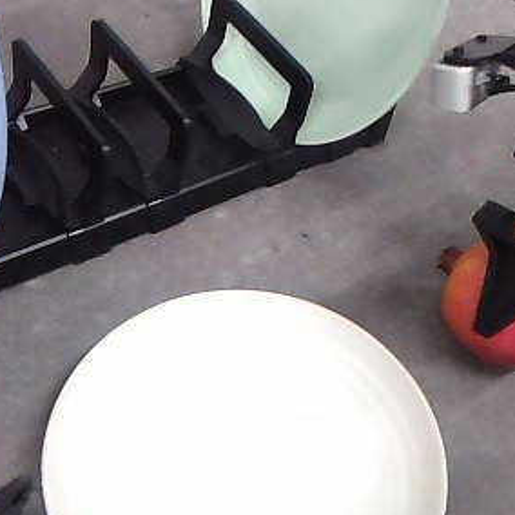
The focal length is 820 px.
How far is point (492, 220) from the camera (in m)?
0.451
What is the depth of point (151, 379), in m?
0.453
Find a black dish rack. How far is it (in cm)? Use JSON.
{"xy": [160, 167], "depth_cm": 51.3}
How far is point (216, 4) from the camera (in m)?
0.568
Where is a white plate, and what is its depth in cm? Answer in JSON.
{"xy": [245, 485], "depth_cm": 43.3}
